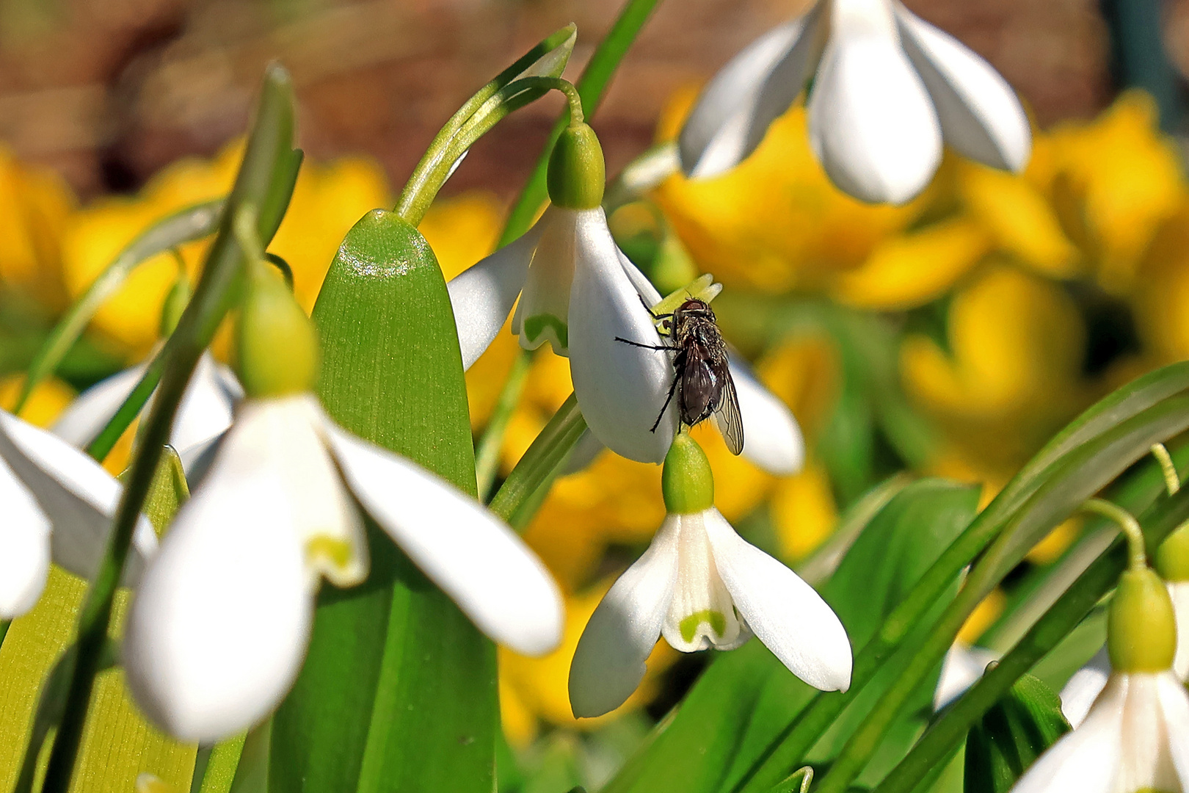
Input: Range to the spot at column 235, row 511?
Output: Approximately 3.4 inches
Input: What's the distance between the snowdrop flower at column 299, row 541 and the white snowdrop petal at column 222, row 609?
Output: Approximately 0.2 inches
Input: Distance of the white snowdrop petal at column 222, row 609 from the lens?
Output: Approximately 3.3 inches
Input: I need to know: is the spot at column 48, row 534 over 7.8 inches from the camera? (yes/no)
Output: No
